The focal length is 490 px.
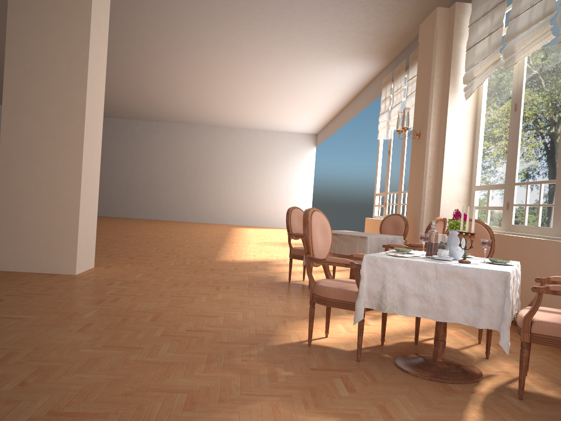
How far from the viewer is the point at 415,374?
2.80 metres

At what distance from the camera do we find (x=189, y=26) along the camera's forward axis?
8.64 metres

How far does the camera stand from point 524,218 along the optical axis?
15.2 feet

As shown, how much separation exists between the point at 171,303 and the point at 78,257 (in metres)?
1.81

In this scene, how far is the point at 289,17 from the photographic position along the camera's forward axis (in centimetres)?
792

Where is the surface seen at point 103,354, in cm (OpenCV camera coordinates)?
(-102, 80, 280)

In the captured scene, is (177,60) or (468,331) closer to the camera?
(468,331)

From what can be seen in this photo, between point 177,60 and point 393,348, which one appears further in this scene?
point 177,60

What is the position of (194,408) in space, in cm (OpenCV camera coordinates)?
(-38, 86, 217)

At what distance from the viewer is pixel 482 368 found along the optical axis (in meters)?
3.04

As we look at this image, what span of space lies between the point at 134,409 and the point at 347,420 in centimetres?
94

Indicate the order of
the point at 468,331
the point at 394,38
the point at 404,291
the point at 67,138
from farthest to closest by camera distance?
1. the point at 394,38
2. the point at 67,138
3. the point at 468,331
4. the point at 404,291

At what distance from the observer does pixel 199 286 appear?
206 inches

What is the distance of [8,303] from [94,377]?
190 centimetres

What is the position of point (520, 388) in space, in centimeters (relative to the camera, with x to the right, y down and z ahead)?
(126, 90, 254)

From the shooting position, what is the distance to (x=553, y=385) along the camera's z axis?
2.81 meters

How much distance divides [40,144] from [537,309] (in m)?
5.05

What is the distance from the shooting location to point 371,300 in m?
2.79

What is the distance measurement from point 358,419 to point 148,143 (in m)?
18.9

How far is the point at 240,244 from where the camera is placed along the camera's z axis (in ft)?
35.5

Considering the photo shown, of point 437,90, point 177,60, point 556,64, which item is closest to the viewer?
point 556,64

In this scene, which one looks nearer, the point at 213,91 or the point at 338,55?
the point at 338,55

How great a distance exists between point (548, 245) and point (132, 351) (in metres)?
3.30
